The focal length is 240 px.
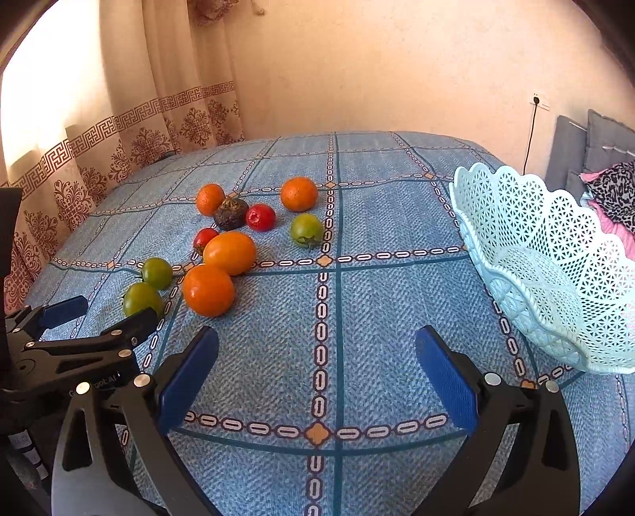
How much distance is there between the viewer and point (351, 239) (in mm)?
212

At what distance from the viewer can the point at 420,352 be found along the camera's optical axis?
3.92 inches

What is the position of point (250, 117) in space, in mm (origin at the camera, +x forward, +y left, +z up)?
(1011, 312, 692)

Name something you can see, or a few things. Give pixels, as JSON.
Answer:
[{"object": "pale lattice basket", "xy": [556, 258]}]

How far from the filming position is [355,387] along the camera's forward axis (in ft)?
0.397

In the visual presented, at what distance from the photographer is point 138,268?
0.209 meters

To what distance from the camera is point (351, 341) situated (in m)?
0.143

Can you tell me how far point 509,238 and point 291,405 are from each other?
22.6cm

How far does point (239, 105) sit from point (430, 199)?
1110 mm

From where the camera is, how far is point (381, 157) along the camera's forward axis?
33.6 centimetres

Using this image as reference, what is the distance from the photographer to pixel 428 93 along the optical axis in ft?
2.679

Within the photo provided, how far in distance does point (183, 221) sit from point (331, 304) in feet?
0.711

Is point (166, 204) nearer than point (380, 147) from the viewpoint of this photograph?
Yes

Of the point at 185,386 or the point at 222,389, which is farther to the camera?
the point at 222,389

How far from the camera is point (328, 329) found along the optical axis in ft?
0.494

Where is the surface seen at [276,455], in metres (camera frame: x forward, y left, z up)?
(0.095, 0.020, -0.101)

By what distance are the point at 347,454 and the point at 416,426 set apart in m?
0.039

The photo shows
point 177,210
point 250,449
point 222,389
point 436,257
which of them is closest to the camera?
point 250,449
